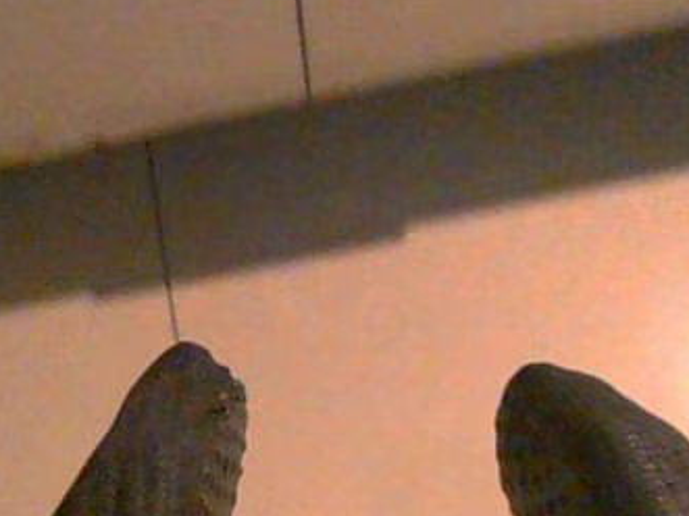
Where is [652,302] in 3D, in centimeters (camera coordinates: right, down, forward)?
(26.3, 4.0, 73.8)

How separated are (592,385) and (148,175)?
74.1 centimetres

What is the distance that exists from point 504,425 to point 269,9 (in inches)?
20.71

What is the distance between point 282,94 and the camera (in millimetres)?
694

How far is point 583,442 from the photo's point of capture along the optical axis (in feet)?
0.263

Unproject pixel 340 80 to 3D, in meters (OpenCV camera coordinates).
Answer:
(-0.004, -0.141, 0.694)

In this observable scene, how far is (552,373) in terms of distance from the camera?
0.101 m

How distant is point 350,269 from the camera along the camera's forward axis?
0.755 metres

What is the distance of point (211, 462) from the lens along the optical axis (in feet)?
0.261

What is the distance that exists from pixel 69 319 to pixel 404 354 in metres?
0.302

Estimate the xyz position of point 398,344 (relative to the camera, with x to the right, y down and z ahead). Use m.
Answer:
(0.046, 0.075, 0.727)

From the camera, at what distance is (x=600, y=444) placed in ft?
0.256

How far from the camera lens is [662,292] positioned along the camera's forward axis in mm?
741

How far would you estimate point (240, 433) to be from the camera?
0.312ft

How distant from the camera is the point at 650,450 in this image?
7.6 cm
